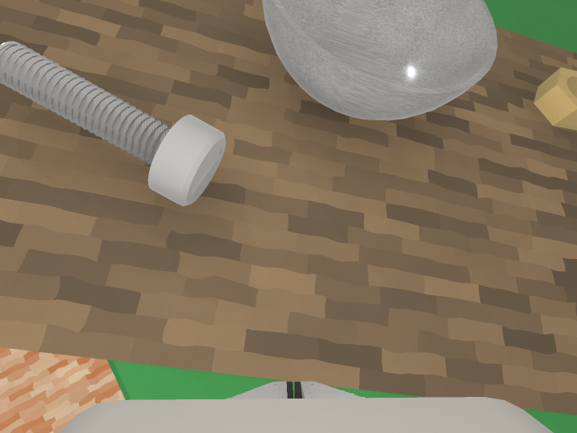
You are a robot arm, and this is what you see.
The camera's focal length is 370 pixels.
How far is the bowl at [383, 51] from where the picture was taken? Around 254 millimetres.
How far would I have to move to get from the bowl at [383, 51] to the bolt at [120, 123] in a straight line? The distance is about 182 millimetres.
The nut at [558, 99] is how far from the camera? Its depth is about 268 millimetres.
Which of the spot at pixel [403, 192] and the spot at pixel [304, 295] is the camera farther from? Looks like the spot at pixel [403, 192].
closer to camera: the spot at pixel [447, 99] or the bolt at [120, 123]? The bolt at [120, 123] is in front.
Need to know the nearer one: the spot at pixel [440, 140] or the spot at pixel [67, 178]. the spot at pixel [67, 178]
